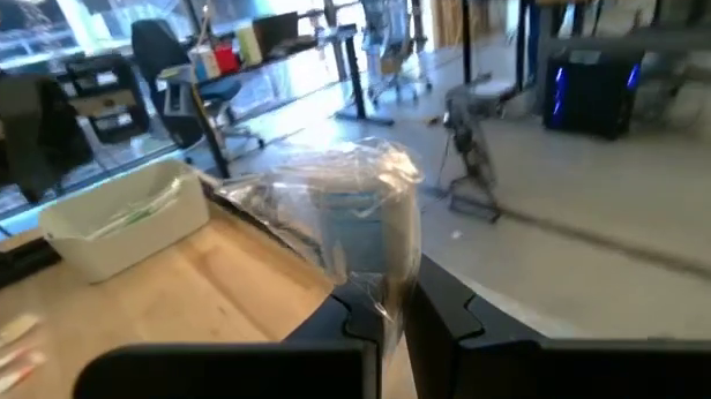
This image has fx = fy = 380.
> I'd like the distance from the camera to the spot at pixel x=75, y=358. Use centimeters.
approximately 38.2 cm
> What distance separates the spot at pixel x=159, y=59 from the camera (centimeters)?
approximately 281.5 cm
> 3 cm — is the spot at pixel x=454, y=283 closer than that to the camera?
no
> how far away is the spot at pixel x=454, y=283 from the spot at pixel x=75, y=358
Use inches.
approximately 18.0 in
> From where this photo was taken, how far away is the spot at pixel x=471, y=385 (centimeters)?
approximately 5.2 cm
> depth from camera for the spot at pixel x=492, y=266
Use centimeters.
approximately 158.0 cm
